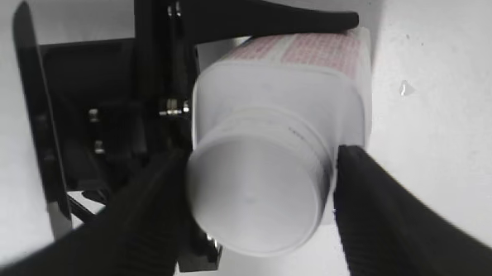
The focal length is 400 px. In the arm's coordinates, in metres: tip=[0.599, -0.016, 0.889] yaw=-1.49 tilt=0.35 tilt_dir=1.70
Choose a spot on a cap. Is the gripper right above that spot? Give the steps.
Cap: at (257, 194)
Going straight down, the gripper lands at: (262, 177)
Offset right in the picture ≈ 0.004 m
Offset up in the picture ≈ 0.008 m, ignoring height (the point only appears below the landing spot because of the viewpoint)
Picture right, in the arm's axes = (cos(yaw), sin(yaw)) = (cos(-1.49), sin(-1.49)) = (0.081, -0.997)
Picture up, in the arm's axes = (-sin(yaw), cos(yaw)) = (0.997, 0.081)
Move = offset right · picture right + offset up · picture up = 0.004 · (0.081, -0.997) + 0.008 · (0.997, 0.081) = (0.008, -0.003) m
Target = tip + move = (0.599, -0.016) + (0.008, -0.003) = (0.607, -0.019) m
Length of the move = √(0.008² + (-0.003)²) = 0.009 m
Lined up (within 0.02 m)? 0.009 < 0.02, so yes
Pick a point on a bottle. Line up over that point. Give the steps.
Bottle: at (289, 86)
Going straight down, the gripper lands at: (262, 177)
Offset right in the picture ≈ 0.004 m
Offset up in the picture ≈ 0.026 m
Picture right, in the arm's axes = (cos(yaw), sin(yaw)) = (cos(-1.49), sin(-1.49)) = (0.081, -0.997)
Picture up, in the arm's axes = (-sin(yaw), cos(yaw)) = (0.997, 0.081)
Move = offset right · picture right + offset up · picture up = 0.004 · (0.081, -0.997) + 0.026 · (0.997, 0.081) = (0.026, -0.002) m
Target = tip + move = (0.599, -0.016) + (0.026, -0.002) = (0.625, -0.018) m
Length of the move = √(0.026² + (-0.002)²) = 0.026 m
Already lined up (within 0.02 m)? 0.026 ≥ 0.02, so no
